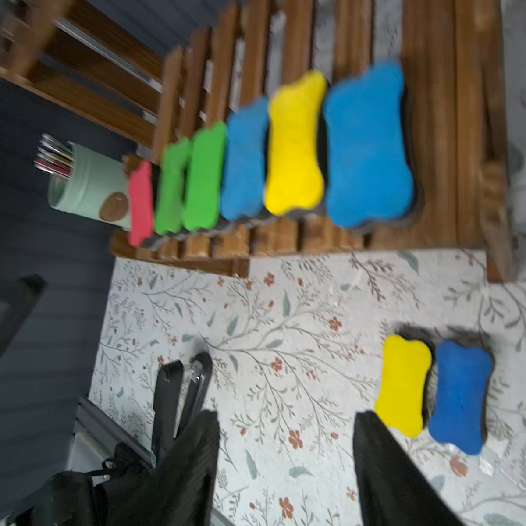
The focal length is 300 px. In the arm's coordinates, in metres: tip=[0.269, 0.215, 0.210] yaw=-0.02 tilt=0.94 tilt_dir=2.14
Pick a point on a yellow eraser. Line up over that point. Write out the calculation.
Yellow eraser: at (399, 400)
Spot straight below the gripper: (428, 379)
Offset right in the image ≈ -0.024 m
Offset up in the image ≈ -0.017 m
Image right, in the arm's axes = (cos(yaw), sin(yaw)) = (cos(-0.02), sin(-0.02)) = (1.000, -0.020)
Image up, in the arm's axes = (-sin(yaw), cos(yaw)) = (0.020, 1.000)
Move = offset right · image right + offset up · image up = -0.024 · (1.000, -0.020) + (-0.017) · (0.020, 1.000) = (-0.024, -0.017) m
Goal = tip + move = (0.269, 0.215) + (-0.024, -0.017) = (0.245, 0.198) m
Distance to move = √((-0.024)² + (-0.017)²) = 0.029 m
Lined up to begin with (within 0.02 m)? 0.029 ≥ 0.02, so no
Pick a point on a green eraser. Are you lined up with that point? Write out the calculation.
Green eraser: at (200, 214)
Spot straight below the gripper: (428, 379)
Offset right in the image ≈ -0.099 m
Offset up in the image ≈ 0.104 m
Image right, in the arm's axes = (cos(yaw), sin(yaw)) = (cos(-0.02), sin(-0.02)) = (1.000, -0.020)
Image up, in the arm's axes = (-sin(yaw), cos(yaw)) = (0.020, 1.000)
Move = offset right · image right + offset up · image up = -0.099 · (1.000, -0.020) + 0.104 · (0.020, 1.000) = (-0.097, 0.106) m
Goal = tip + move = (0.269, 0.215) + (-0.097, 0.106) = (0.172, 0.321) m
Distance to move = √((-0.097)² + 0.106²) = 0.144 m
Lined up (within 0.02 m)? 0.144 ≥ 0.02, so no
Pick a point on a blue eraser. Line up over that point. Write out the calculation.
Blue eraser: at (466, 366)
Spot straight below the gripper: (428, 379)
Offset right in the image ≈ 0.029 m
Offset up in the image ≈ 0.011 m
Image right, in the arm's axes = (cos(yaw), sin(yaw)) = (cos(-0.02), sin(-0.02)) = (1.000, -0.020)
Image up, in the arm's axes = (-sin(yaw), cos(yaw)) = (0.020, 1.000)
Move = offset right · image right + offset up · image up = 0.029 · (1.000, -0.020) + 0.011 · (0.020, 1.000) = (0.029, 0.010) m
Goal = tip + move = (0.269, 0.215) + (0.029, 0.010) = (0.298, 0.225) m
Distance to move = √(0.029² + 0.010²) = 0.031 m
Lined up to begin with (within 0.02 m)? 0.031 ≥ 0.02, so no
